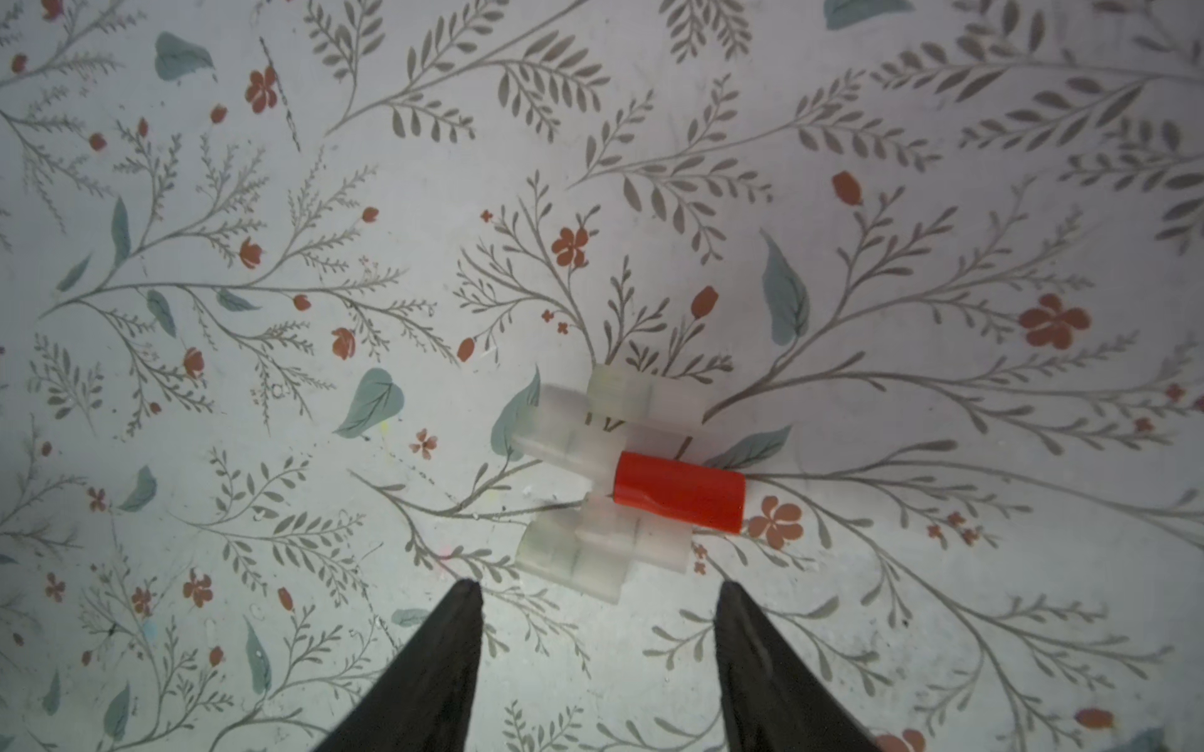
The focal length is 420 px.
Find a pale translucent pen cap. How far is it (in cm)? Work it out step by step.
Location: (662, 403)
Opposite edges: (587, 387), (704, 411)
Apparent size = √((704 - 587)² + (411 - 387)²) = 119 px
Actual size ≈ 3.8 cm
Distance = focal length × actual size / apparent size = 420 × 3.8 / 119 = 13.4 cm
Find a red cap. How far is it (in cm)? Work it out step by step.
Location: (696, 494)
Opposite edges: (615, 479), (743, 504)
Apparent size = √((743 - 615)² + (504 - 479)²) = 130 px
Actual size ≈ 3.7 cm
Distance = focal length × actual size / apparent size = 420 × 3.7 / 130 = 12.0 cm
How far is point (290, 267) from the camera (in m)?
0.168
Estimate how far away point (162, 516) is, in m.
0.189
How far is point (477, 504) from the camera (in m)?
0.155
